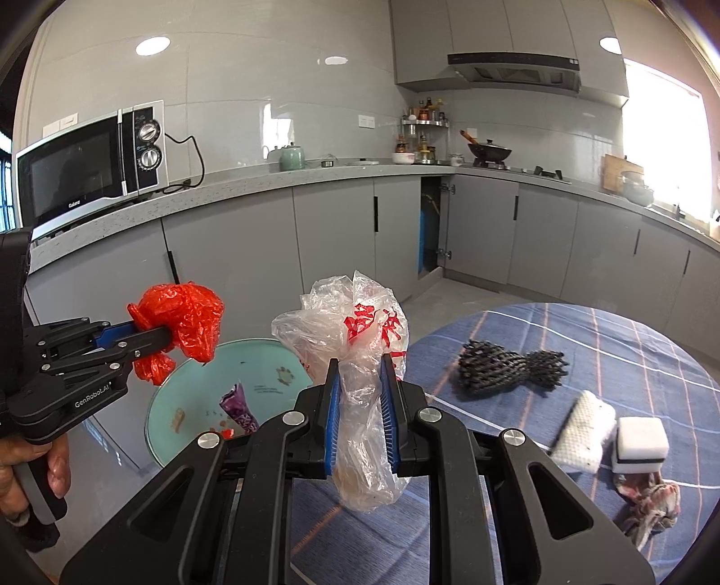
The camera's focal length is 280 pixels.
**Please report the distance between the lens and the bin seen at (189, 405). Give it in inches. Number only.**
12.0

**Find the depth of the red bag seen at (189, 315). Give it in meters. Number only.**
0.176

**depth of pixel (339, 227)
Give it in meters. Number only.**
0.963

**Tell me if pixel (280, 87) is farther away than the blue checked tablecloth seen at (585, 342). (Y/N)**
Y

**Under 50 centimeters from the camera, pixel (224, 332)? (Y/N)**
N

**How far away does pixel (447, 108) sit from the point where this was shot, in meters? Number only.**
1.838

